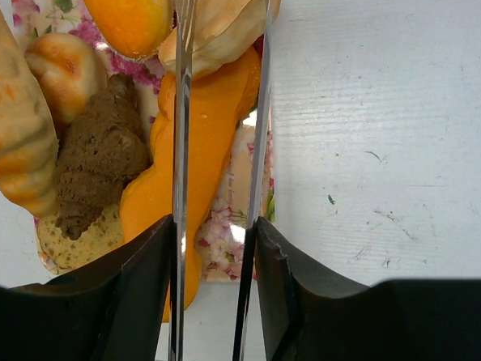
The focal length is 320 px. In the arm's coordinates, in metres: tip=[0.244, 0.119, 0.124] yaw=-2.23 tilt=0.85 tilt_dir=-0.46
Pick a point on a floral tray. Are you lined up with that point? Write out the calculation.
Floral tray: pixel (227, 233)
Going straight down, the gripper lands at: (250, 202)
Offset right in the picture ≈ -0.019 m
Offset up in the picture ≈ -0.026 m
Picture right, in the arm's axes = (cos(yaw), sin(yaw)) = (cos(-2.23), sin(-2.23)) = (-0.612, -0.790)
Picture up, in the arm's axes = (-sin(yaw), cos(yaw)) = (0.790, -0.612)
Move = offset right × picture right + offset up × picture up = -0.019 × (-0.612, -0.790) + (-0.026) × (0.790, -0.612) = (-0.009, 0.031) m
Target = tip + move = (0.244, 0.119) + (-0.009, 0.031) = (0.235, 0.150) m
Distance to move = √((-0.009)² + 0.031²) = 0.032 m
Lined up (within 0.02 m)? 0.032 ≥ 0.02, so no
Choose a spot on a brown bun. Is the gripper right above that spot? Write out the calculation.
Brown bun: pixel (98, 152)
Going straight down, the gripper lands at: (250, 202)
Offset right in the picture ≈ -0.093 m
Offset up in the picture ≈ 0.037 m
Picture right, in the arm's axes = (cos(yaw), sin(yaw)) = (cos(-2.23), sin(-2.23)) = (-0.612, -0.790)
Picture up, in the arm's axes = (-sin(yaw), cos(yaw)) = (0.790, -0.612)
Move = offset right × picture right + offset up × picture up = -0.093 × (-0.612, -0.790) + 0.037 × (0.790, -0.612) = (0.086, 0.051) m
Target = tip + move = (0.244, 0.119) + (0.086, 0.051) = (0.330, 0.170) m
Distance to move = √(0.086² + 0.051²) = 0.100 m
Lined up (within 0.02 m)? 0.100 ≥ 0.02, so no
